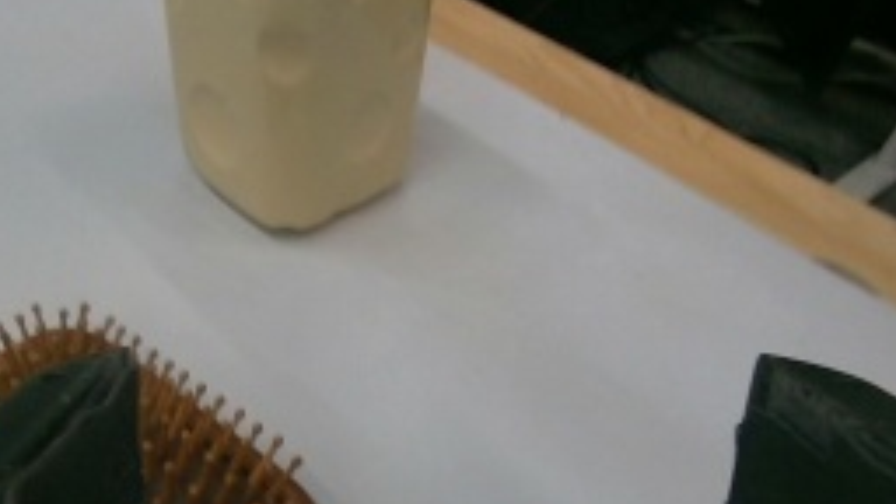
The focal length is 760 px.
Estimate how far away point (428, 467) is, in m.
0.250
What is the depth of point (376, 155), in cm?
31.5
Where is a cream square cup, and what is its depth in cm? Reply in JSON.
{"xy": [295, 8], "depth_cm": 24.5}
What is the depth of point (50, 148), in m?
0.350
